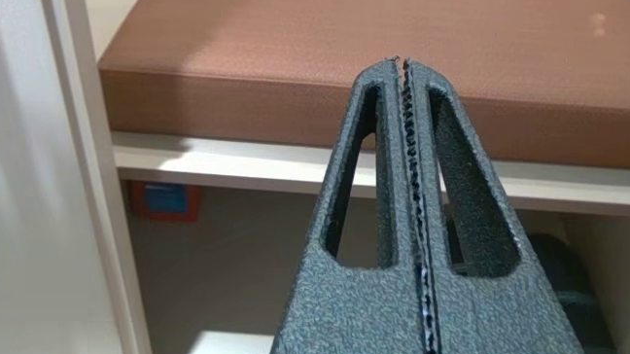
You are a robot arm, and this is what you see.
Judging by depth only, is the brown bench cushion @ (414, 24) nearer to the viewer than the point at (43, 274)? Reply YES or NO.
NO
What's the distance between the brown bench cushion @ (414, 24) and the point at (234, 320), in cm?
Between the brown bench cushion @ (414, 24) and the point at (234, 320), the distance is 50.2 centimetres.
I'd like the distance from the camera to the point at (234, 320). In cm, please.
Measured from the camera, the point at (234, 320) is 94.6 centimetres away.
What's the z-distance of the point at (592, 76) from the camera, in cm?
The camera sees the point at (592, 76) at a depth of 67.8 centimetres.
Length of the straight line joining the point at (592, 76) and the point at (43, 274), in cm?
The point at (592, 76) and the point at (43, 274) sit about 61.9 centimetres from each other.
Report the depth value at the point at (279, 222). In cm, please.
The camera is separated from the point at (279, 222) by 108.0 centimetres.
Which has more distance from the camera: the point at (256, 231) or the point at (339, 37)?
Ranking the point at (339, 37) and the point at (256, 231) by depth, the farther comes out as the point at (256, 231).
